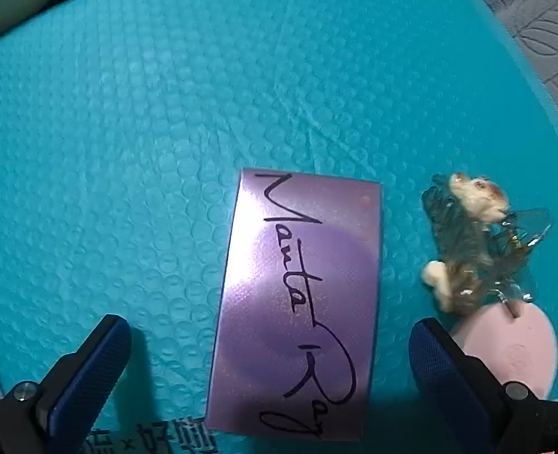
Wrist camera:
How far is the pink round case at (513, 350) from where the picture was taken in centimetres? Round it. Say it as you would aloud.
Nine centimetres.
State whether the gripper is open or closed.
open
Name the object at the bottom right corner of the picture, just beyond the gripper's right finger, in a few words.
a pink round object
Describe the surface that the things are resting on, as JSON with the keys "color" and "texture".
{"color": "teal", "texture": "bubbly"}
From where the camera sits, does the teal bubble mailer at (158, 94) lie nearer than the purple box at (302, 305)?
No.
